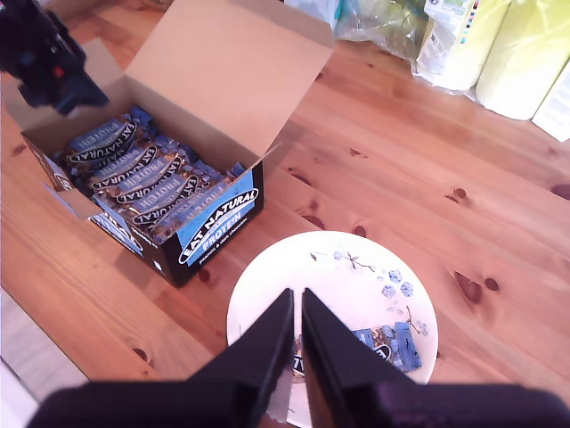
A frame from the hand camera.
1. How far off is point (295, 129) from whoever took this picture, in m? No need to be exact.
Roughly 0.59m
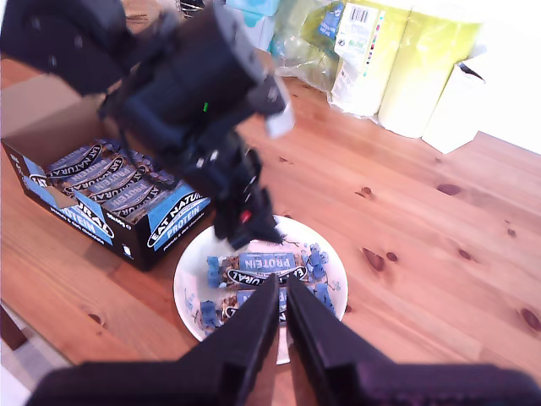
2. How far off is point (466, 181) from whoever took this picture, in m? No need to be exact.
Roughly 0.65m
